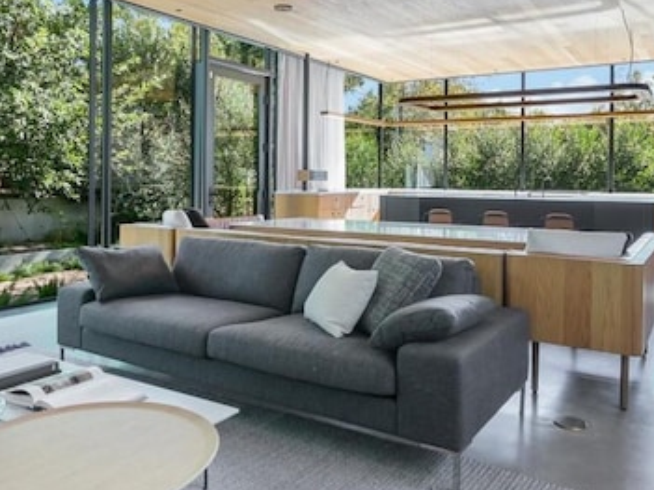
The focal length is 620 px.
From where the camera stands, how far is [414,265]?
3.15m

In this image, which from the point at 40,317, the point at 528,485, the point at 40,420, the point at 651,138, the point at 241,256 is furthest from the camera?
the point at 651,138

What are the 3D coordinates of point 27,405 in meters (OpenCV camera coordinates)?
(-1.17, 0.62, 2.50)

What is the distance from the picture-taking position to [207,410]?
2.54 metres

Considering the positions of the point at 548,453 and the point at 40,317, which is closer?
the point at 548,453

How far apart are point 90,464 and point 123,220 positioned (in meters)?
4.96

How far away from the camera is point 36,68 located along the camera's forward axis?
5563 mm

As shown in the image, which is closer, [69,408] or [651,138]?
[69,408]

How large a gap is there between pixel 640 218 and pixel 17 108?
20.8ft

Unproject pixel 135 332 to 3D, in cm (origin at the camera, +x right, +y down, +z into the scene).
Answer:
(-108, 48, 355)

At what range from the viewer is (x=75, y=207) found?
6.07 meters

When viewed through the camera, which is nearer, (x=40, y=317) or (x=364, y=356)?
(x=364, y=356)

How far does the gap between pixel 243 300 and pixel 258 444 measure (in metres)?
1.12

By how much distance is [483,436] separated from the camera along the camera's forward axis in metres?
3.12

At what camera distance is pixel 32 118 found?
5603mm

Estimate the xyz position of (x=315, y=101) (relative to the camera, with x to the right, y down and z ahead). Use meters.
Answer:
(-0.16, -2.16, 9.12)

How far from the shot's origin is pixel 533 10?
6.03 metres

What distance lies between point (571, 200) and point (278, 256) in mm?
4476

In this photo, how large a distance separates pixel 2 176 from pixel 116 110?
1.28 metres

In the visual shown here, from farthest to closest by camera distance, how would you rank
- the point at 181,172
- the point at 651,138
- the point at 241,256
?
the point at 651,138 → the point at 181,172 → the point at 241,256

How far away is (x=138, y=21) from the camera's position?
6.41 m

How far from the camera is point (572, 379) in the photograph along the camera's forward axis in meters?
3.96

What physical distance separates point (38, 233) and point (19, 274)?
400mm
